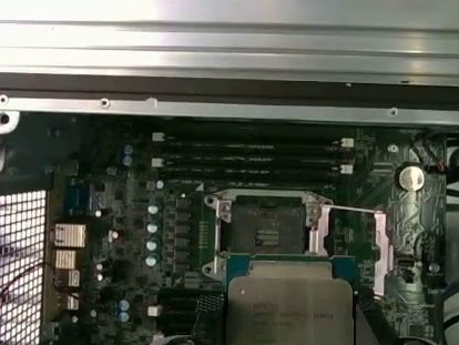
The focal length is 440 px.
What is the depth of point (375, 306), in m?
0.141
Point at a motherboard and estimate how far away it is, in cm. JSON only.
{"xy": [165, 198], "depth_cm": 35.5}
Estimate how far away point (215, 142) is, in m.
0.356
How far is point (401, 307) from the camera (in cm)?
35.0
